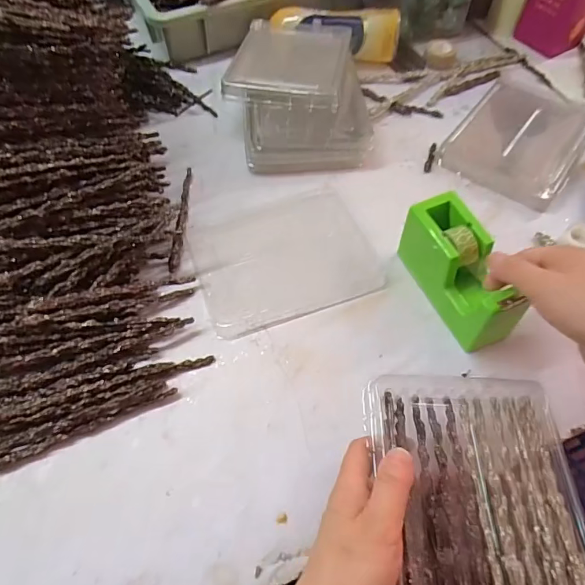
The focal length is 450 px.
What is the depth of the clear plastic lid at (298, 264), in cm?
48.0
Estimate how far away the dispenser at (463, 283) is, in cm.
41.5
